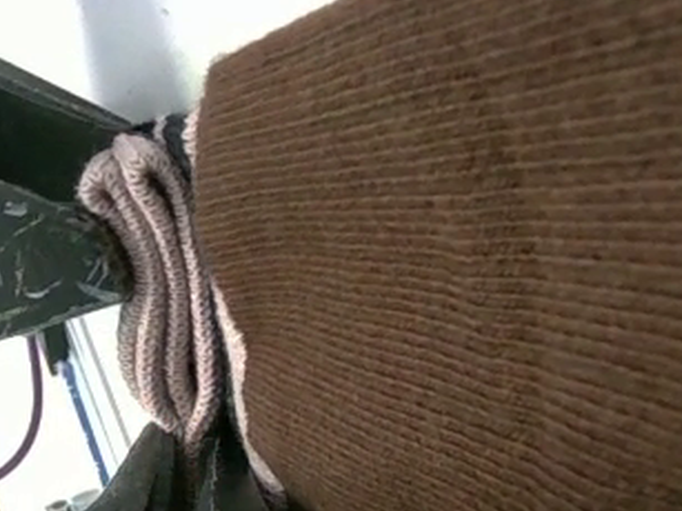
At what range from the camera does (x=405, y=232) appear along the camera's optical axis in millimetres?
74

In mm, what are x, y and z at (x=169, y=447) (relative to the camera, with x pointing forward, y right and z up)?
(123, -25, -28)

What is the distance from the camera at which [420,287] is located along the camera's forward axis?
0.244 feet

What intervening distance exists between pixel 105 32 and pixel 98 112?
2.5cm

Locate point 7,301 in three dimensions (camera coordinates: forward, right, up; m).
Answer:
(0.122, -0.048, -0.006)

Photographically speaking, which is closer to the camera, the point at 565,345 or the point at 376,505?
the point at 565,345

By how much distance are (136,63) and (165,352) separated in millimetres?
50

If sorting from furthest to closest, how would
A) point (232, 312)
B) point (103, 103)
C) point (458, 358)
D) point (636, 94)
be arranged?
point (103, 103)
point (232, 312)
point (458, 358)
point (636, 94)

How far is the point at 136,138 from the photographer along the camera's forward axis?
0.430ft

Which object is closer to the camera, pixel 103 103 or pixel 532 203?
pixel 532 203

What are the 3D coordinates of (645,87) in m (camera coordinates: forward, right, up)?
(0.048, 0.015, 0.008)

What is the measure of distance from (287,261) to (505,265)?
0.109 feet

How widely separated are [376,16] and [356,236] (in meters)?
0.020

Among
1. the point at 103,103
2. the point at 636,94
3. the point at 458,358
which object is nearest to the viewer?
the point at 636,94

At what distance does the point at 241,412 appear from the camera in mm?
119

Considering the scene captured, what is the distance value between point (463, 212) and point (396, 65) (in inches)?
0.48

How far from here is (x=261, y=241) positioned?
98 millimetres

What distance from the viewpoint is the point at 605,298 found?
5.5 cm

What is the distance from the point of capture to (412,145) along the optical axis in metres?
0.069

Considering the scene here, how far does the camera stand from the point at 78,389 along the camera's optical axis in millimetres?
404

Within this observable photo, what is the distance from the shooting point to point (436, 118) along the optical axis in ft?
0.216

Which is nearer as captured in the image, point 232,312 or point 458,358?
point 458,358
